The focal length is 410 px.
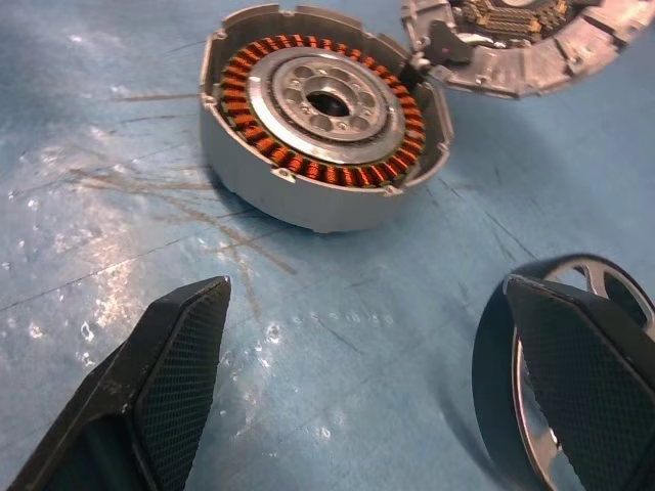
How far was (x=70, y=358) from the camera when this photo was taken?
10.9 cm

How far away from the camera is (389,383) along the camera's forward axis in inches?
5.25

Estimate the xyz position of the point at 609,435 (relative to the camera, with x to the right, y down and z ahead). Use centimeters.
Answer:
(4.8, 3.2, 6.6)

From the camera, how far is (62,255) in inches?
4.75

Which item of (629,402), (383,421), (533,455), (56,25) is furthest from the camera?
(56,25)

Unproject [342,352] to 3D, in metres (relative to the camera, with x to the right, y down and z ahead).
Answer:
(0.007, 0.035, 0.133)

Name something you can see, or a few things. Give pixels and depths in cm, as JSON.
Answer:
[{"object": "silver hub", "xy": [324, 102], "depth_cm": 15.4}, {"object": "rotor", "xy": [512, 404], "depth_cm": 10.6}]

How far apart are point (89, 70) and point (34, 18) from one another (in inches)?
1.29

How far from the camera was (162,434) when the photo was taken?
0.212 feet

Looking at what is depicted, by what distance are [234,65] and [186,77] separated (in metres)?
0.037

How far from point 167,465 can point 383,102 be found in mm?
139

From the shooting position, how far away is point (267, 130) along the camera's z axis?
13.4 centimetres

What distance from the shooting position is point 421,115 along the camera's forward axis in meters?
0.164

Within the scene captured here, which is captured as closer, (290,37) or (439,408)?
(439,408)

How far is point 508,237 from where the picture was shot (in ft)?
0.593

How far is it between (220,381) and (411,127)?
4.54 inches

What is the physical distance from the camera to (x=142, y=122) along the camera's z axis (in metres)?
0.151
